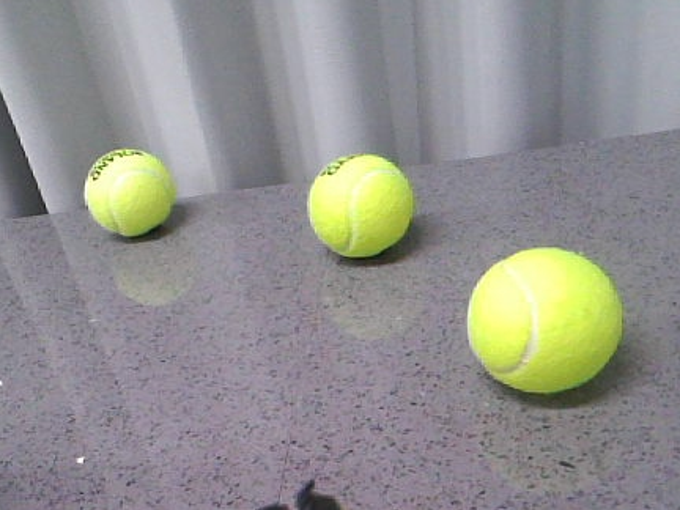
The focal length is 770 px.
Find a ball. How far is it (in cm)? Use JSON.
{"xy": [543, 309], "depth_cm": 33.3}
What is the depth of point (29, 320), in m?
0.534
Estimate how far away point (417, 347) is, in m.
0.418
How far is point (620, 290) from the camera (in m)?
0.428
